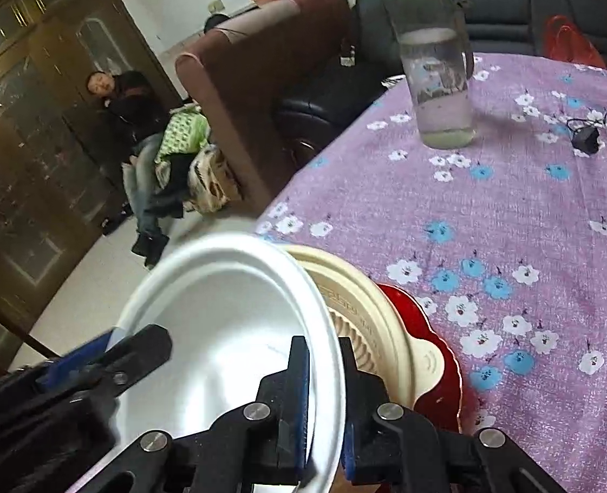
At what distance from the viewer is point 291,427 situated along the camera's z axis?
75 millimetres

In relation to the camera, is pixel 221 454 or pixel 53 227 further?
pixel 53 227

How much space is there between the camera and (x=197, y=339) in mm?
160

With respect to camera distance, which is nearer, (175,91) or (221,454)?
(221,454)

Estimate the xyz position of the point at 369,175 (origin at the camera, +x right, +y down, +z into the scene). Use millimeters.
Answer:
(71, -77, 348)

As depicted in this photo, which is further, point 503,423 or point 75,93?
point 75,93

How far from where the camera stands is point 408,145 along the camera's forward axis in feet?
1.210

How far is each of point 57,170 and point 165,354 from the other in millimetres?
3004

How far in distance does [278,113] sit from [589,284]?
131.0cm

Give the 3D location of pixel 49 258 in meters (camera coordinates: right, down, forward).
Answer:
(-2.227, 0.085, 2.289)

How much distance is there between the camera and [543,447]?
129 millimetres

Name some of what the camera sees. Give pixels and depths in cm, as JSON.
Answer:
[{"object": "white plate", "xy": [223, 319], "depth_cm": 15.7}, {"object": "cream plate", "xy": [369, 319], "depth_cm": 13.8}]

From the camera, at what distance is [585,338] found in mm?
157

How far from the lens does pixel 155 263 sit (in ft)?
6.158

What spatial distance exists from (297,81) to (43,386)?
1487 millimetres

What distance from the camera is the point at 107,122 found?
1994mm

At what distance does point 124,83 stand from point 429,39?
230.7 cm

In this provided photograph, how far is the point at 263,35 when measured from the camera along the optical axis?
114.7cm
